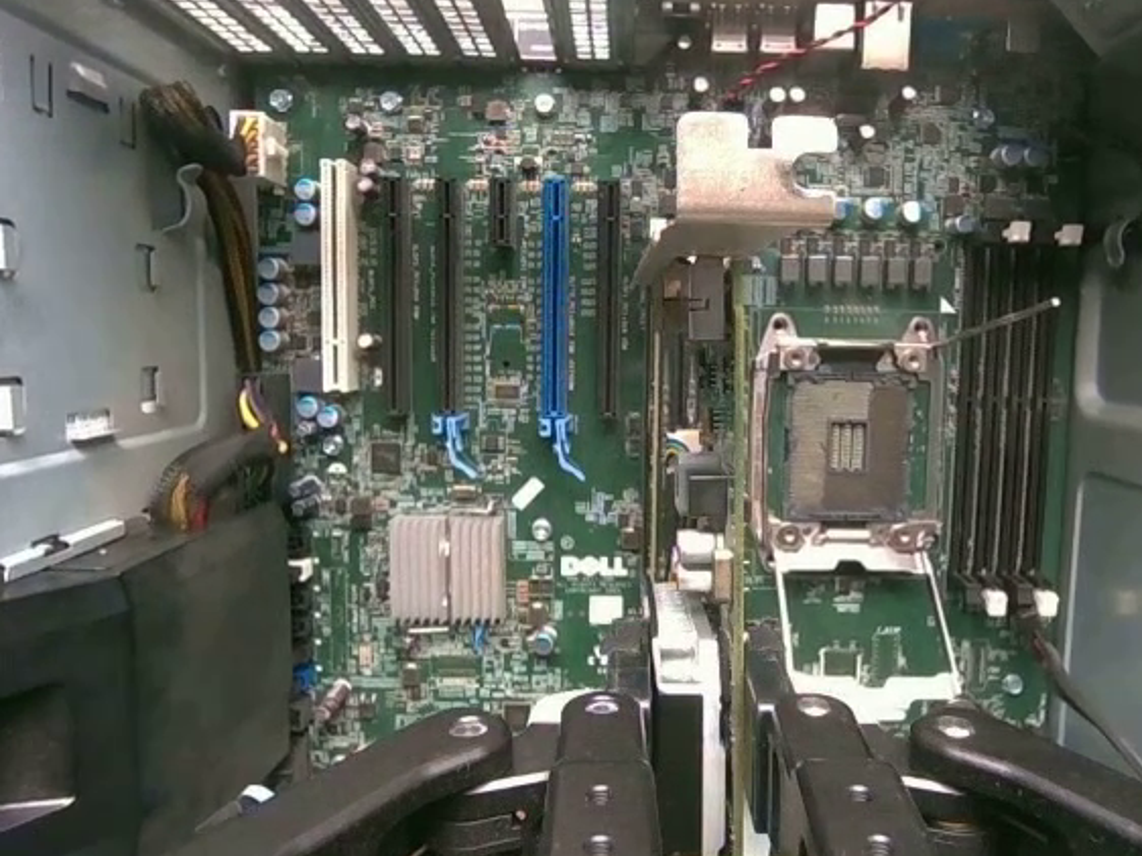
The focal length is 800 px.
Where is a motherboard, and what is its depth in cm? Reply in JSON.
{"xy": [535, 434], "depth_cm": 31.5}
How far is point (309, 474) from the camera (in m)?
0.31
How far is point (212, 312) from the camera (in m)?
0.29
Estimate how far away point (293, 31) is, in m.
0.27
